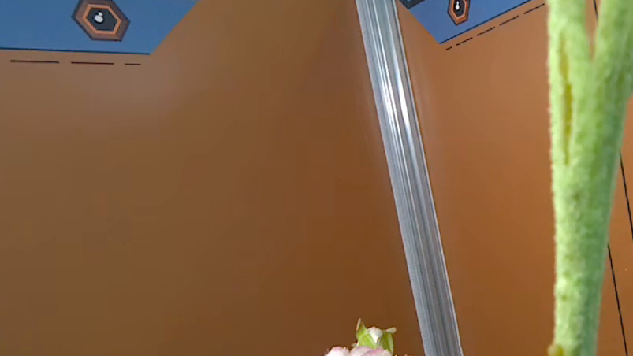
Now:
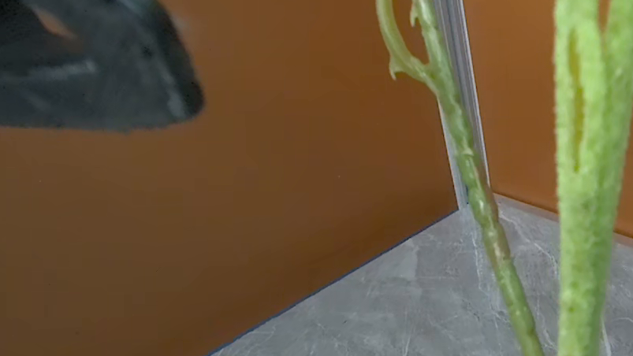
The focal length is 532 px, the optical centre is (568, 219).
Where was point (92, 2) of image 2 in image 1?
moved
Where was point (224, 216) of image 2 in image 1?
out of view
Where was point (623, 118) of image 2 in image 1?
moved
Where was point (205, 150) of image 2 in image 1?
out of view
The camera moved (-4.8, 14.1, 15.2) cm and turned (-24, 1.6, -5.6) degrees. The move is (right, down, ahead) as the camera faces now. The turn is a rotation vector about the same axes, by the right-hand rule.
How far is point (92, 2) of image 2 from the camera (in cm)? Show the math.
Same point in image 1: it moved, so can't triangulate
Depth by eye ≈ 6.0 cm
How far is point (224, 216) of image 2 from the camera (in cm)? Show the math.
Same point in image 1: out of view, so can't triangulate
Depth by eye ≈ 59.9 cm
